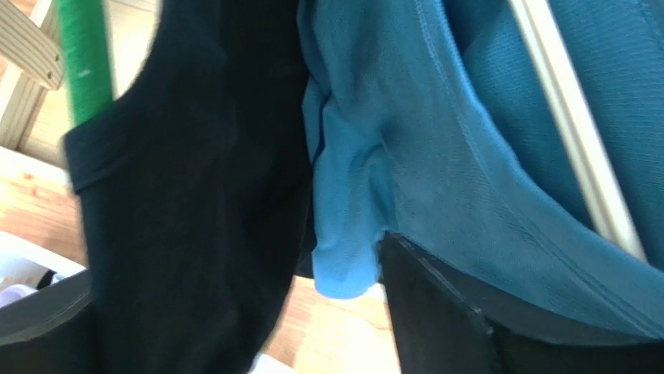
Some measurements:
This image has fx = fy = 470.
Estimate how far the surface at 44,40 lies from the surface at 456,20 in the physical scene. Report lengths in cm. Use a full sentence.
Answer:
A straight line from the surface at 456,20 to the surface at 44,40 would be 44.9 centimeters long.
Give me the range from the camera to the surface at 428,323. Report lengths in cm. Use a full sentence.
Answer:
The surface at 428,323 lies at roughly 10.6 centimeters from the camera.
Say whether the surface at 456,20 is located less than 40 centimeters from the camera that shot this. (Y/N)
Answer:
Y
